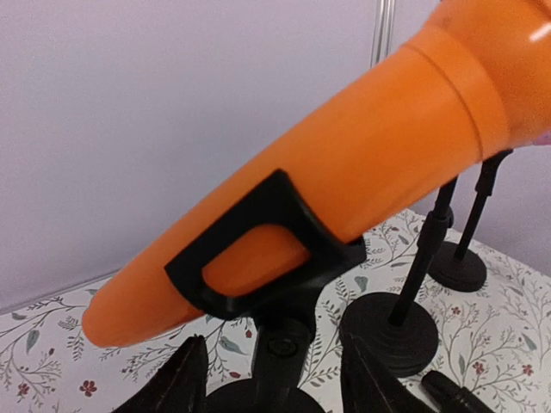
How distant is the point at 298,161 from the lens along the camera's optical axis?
63mm

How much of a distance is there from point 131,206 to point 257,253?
322mm

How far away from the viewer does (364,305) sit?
29.7cm

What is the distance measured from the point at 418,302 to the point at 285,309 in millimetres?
306

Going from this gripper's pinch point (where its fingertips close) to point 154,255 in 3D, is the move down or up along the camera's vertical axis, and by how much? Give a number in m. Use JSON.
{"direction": "up", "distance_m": 0.035}

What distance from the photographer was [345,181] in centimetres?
6.0

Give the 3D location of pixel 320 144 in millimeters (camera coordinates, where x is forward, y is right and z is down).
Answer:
(62, 10, -13)

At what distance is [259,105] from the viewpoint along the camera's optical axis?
419 millimetres

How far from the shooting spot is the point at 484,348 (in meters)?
0.248

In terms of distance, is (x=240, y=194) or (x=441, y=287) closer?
(x=240, y=194)

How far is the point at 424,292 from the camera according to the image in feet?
1.114

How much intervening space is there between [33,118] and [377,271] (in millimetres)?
456

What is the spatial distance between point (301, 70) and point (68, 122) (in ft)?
1.157

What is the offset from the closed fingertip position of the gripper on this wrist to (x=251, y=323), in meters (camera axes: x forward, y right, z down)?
(0.194, -0.022, 0.075)

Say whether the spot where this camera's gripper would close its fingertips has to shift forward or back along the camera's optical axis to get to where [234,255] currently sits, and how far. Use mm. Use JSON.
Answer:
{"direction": "back", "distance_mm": 24}

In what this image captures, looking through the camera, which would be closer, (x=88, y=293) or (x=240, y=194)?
(x=240, y=194)

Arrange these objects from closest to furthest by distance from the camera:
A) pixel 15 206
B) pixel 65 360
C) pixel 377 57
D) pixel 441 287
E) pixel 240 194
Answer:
pixel 240 194
pixel 65 360
pixel 15 206
pixel 441 287
pixel 377 57

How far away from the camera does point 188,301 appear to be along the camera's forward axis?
77 millimetres

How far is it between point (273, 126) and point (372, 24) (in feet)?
1.129

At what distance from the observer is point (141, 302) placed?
0.086 meters

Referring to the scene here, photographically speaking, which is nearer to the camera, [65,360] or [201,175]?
[65,360]

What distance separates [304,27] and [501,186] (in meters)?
0.466

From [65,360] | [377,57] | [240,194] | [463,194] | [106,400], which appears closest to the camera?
[240,194]

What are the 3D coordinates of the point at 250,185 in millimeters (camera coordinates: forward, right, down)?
(67, -5, -4)

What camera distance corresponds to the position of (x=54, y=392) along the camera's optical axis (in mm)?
172

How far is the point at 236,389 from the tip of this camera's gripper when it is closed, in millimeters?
149

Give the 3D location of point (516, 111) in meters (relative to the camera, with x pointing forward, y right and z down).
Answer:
(0.044, 0.050, -0.019)
